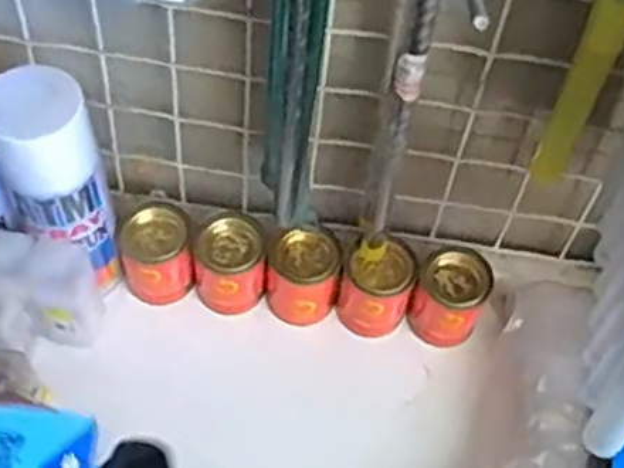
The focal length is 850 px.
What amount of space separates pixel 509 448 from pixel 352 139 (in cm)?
25.0

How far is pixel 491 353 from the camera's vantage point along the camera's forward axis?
655mm

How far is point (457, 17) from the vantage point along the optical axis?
1.734ft

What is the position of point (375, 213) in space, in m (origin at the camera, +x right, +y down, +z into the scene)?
(0.045, -0.015, 0.604)

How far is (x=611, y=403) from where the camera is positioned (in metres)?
0.442

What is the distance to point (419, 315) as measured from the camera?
0.660m

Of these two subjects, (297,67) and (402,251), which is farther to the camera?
(402,251)

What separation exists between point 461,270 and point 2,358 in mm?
336

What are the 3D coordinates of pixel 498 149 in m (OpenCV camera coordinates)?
(0.140, -0.064, 0.636)

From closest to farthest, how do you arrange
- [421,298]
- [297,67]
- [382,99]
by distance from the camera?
[297,67] → [382,99] → [421,298]

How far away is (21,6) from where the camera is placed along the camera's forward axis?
1.840ft

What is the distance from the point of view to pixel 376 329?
671 millimetres

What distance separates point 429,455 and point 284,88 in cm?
29.7

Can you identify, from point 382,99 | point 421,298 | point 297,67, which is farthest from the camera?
point 421,298

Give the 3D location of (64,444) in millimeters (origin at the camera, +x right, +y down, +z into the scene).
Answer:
(-94, 80, 325)

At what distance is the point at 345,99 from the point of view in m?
0.596

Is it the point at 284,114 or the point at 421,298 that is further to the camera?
the point at 421,298

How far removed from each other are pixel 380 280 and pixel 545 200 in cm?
14.5

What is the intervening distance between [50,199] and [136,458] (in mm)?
223

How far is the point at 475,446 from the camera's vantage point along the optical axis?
624mm

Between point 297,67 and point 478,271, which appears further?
point 478,271

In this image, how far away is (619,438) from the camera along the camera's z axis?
0.444 metres

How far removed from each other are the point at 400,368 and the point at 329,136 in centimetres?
19.5
